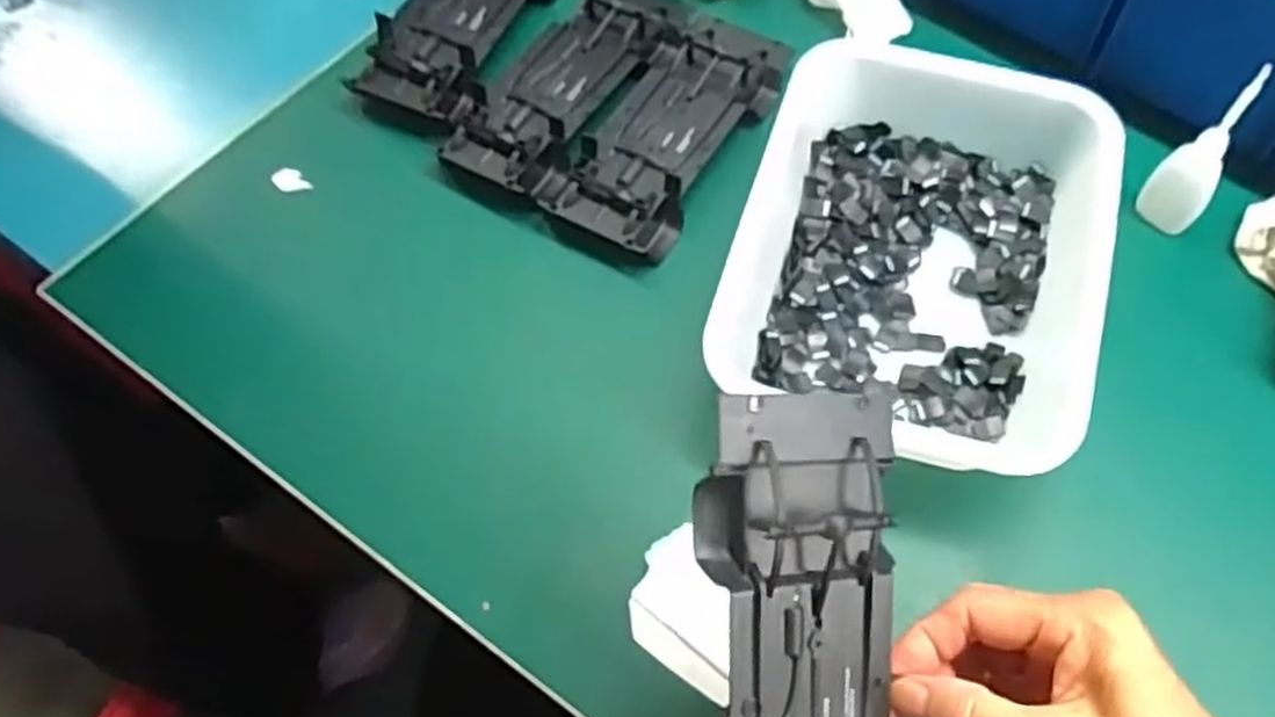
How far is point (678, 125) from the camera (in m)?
0.528
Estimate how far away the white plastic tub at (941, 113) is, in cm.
48.3
